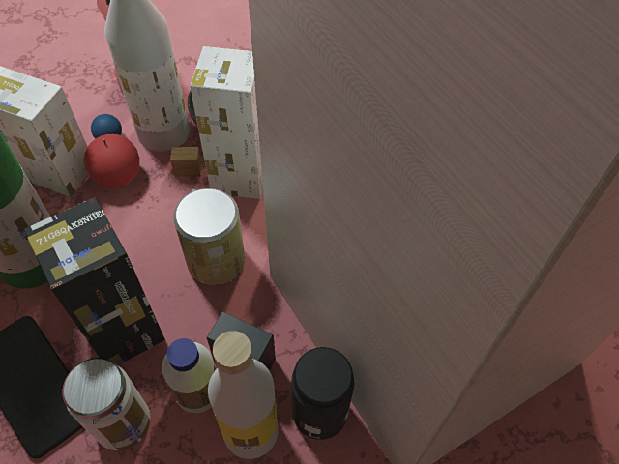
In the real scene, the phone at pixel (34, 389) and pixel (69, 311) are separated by 167 millimetres, point to point.
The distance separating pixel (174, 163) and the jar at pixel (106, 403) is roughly 373 millimetres.
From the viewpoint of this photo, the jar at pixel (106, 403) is 574 millimetres away.
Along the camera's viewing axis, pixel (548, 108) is 233 millimetres out.
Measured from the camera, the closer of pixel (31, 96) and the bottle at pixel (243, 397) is the bottle at pixel (243, 397).
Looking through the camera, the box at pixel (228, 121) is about 731 millimetres away.
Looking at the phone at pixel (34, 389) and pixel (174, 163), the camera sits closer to the phone at pixel (34, 389).
